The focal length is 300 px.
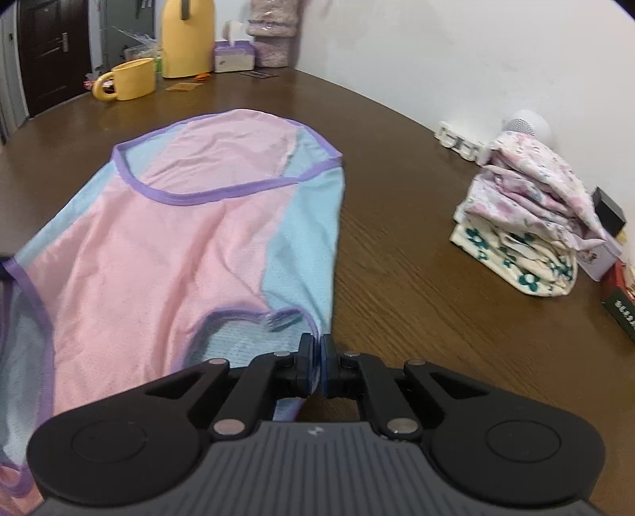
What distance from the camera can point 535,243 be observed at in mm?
227

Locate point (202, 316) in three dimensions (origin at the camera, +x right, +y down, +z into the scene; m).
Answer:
(-0.076, 0.030, 0.181)

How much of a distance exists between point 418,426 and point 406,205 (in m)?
0.274

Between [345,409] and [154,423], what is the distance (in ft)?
0.408

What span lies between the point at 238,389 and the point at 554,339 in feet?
0.926

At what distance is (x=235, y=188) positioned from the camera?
0.883ft

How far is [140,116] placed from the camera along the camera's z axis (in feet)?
1.301

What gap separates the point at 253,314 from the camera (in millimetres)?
190

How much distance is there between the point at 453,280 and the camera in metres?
0.239

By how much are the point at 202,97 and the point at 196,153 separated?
0.260 metres

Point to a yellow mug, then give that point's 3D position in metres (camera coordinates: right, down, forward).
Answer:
(129, 79), at (-0.393, -0.397, 0.427)

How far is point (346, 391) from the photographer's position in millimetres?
93

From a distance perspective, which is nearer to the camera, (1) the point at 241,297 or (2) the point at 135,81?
(1) the point at 241,297

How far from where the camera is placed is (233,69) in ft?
1.982

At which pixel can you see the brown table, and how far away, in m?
(436, 301), 0.221 m

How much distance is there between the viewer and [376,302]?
21.3 cm

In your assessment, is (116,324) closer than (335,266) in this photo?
Yes

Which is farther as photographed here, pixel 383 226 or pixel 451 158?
pixel 451 158

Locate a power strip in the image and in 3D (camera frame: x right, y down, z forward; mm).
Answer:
(456, 139), at (228, -218, 418)

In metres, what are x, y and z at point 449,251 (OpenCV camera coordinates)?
(0.125, -0.019, 0.262)
